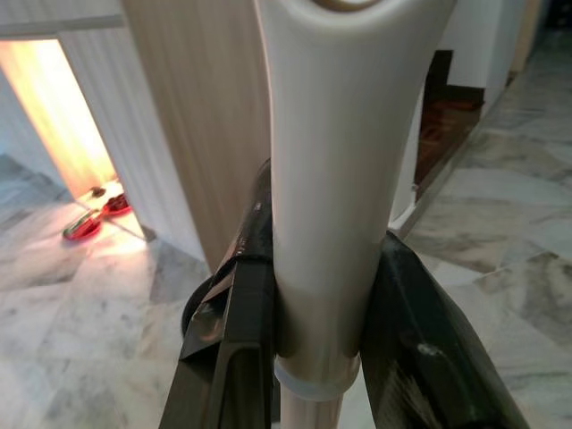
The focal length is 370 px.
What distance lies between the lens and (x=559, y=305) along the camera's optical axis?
0.98m

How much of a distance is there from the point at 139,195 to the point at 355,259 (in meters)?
1.30

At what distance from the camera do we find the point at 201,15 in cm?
92.8

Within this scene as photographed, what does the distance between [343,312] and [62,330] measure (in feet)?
4.31

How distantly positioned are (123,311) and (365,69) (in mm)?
1263

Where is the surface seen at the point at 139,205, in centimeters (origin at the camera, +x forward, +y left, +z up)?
(129.4, 53.0, 3.4)

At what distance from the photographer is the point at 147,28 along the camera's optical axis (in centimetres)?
84.1

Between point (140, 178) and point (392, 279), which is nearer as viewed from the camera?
point (392, 279)

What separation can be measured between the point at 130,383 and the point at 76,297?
1.497 feet

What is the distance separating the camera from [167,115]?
930mm

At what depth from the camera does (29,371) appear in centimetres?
101.8

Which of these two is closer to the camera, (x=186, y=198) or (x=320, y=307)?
(x=320, y=307)

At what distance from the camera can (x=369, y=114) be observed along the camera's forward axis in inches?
2.54

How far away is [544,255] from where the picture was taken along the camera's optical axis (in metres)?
1.14

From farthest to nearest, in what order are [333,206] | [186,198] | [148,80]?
[186,198]
[148,80]
[333,206]

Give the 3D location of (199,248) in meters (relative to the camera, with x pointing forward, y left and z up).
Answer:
(1.175, 0.288, -0.108)

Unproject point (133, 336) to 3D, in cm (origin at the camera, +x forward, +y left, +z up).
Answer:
(106.8, 45.7, -35.7)

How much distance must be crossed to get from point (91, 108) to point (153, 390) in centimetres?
84.2

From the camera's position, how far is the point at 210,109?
40.42 inches

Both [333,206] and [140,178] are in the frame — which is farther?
[140,178]

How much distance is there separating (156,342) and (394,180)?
1118 mm

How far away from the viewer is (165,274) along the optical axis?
127.2cm

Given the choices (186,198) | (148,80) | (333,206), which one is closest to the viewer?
(333,206)
